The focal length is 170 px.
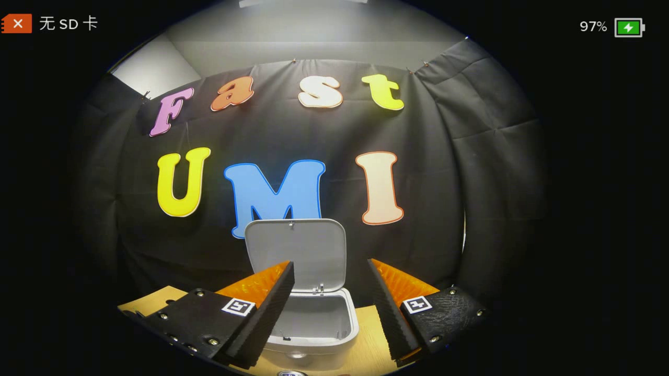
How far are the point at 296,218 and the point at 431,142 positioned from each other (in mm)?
661

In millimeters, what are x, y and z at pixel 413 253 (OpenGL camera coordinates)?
(318, -275, -568)

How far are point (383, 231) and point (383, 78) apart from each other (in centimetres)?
86.0

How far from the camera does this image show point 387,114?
0.629 meters

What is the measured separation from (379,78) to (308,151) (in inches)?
24.20

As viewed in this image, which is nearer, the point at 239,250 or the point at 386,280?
the point at 386,280

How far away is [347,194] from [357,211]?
0.240ft

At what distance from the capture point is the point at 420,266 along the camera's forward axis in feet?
1.831

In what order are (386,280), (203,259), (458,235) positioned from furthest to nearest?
1. (458,235)
2. (203,259)
3. (386,280)

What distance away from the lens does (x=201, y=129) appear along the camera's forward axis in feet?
1.500

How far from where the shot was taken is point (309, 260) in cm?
29.2

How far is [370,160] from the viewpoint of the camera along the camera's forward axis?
0.591 m

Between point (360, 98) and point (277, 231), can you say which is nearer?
point (277, 231)

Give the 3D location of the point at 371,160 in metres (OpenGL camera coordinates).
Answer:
(0.143, 0.134, -0.592)

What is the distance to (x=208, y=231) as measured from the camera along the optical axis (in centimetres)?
45.9

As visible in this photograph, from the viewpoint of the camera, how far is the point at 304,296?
290mm

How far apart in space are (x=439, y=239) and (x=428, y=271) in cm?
16.6

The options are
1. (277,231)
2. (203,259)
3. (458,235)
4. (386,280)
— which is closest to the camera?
(386,280)

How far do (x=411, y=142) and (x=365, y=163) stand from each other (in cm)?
24.7

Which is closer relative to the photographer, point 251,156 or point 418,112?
point 251,156

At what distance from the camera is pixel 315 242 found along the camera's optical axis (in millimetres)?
287

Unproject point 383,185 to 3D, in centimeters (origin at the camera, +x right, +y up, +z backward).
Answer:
(18.5, 2.7, -58.7)

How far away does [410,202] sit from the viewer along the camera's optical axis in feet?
1.941
